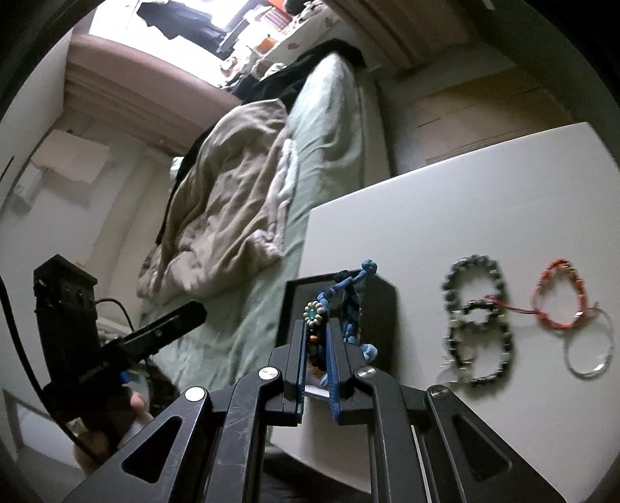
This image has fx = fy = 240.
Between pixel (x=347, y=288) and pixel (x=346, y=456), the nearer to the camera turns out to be pixel (x=347, y=288).
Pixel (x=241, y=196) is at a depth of 50.6 cm.
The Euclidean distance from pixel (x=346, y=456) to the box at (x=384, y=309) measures 16.1 cm.
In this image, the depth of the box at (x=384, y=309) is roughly 20.5 cm.
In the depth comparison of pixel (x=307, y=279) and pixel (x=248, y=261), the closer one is pixel (x=307, y=279).
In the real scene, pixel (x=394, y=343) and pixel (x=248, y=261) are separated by 31.1 cm, point to point.
